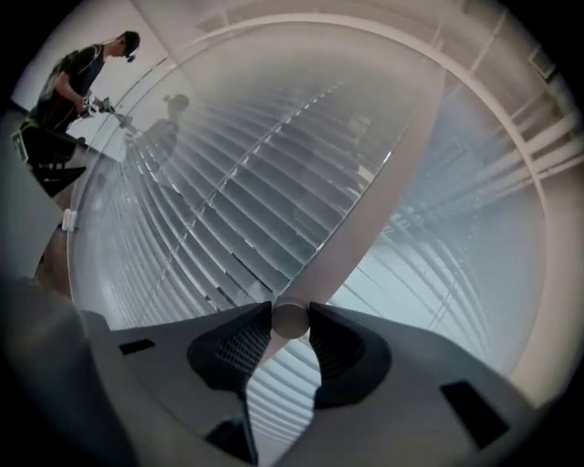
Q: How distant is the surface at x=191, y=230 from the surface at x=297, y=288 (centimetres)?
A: 17 centimetres
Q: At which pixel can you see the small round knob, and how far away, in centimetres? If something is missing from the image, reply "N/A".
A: x=289, y=321, 10 centimetres
